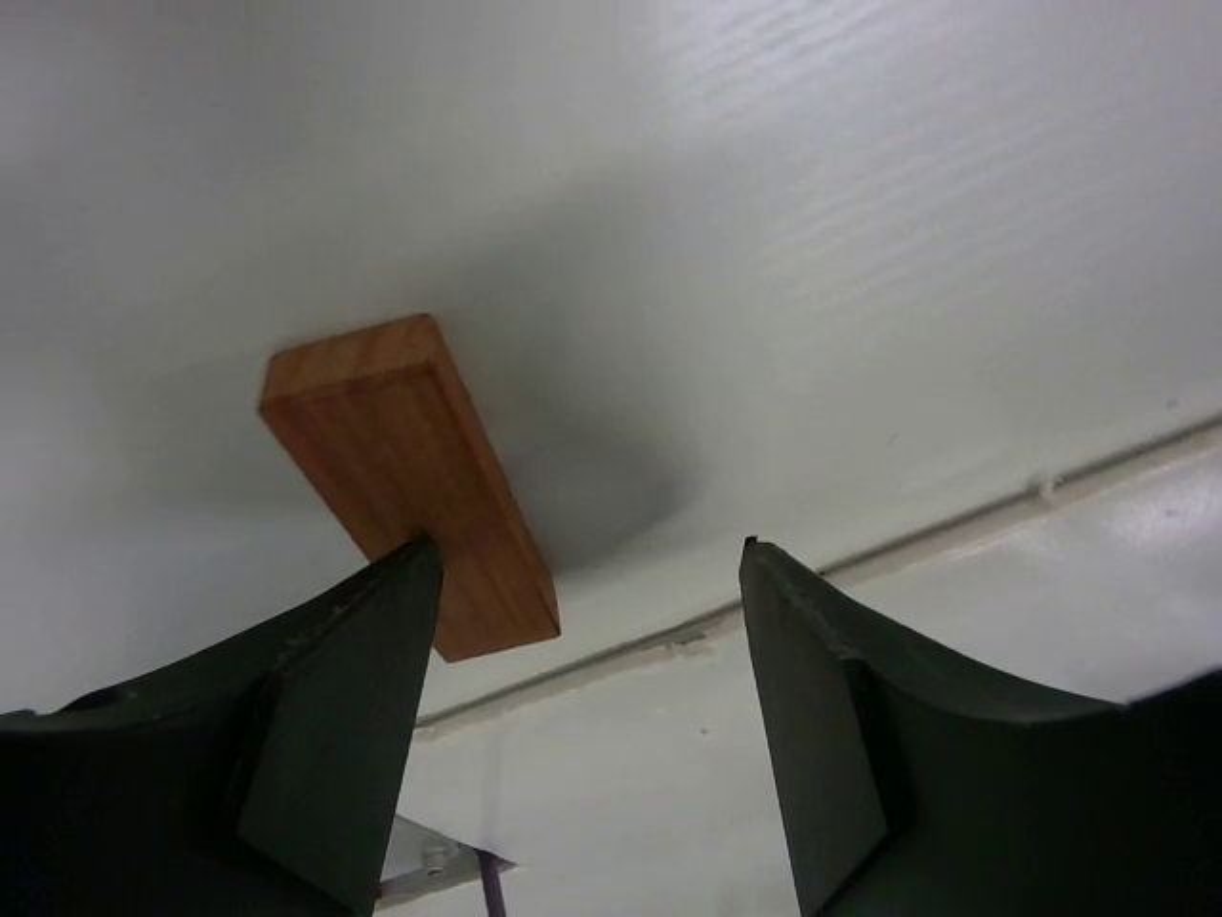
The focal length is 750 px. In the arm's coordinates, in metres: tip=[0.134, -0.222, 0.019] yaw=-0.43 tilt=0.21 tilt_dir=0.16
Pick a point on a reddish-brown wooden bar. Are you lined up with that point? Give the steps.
Reddish-brown wooden bar: pixel (405, 480)
Going straight down, the gripper lands at: (571, 483)
Gap right in the image: about -0.030 m
Gap up in the image: about 0.022 m
Image right, in the arm's axes = (cos(yaw), sin(yaw)) = (cos(-0.43), sin(-0.43)) = (0.909, -0.417)
Image up, in the arm's axes = (-sin(yaw), cos(yaw)) = (0.417, 0.909)
Move = gap right * image right + gap up * image up = -0.030 * (0.909, -0.417) + 0.022 * (0.417, 0.909) = (-0.018, 0.033) m
New position = tip + move = (0.134, -0.222) + (-0.018, 0.033) = (0.116, -0.189) m
Distance to move = sqrt((-0.018)^2 + 0.033^2) = 0.038 m
Lined up (within 0.02 m)? 0.038 >= 0.02, so no
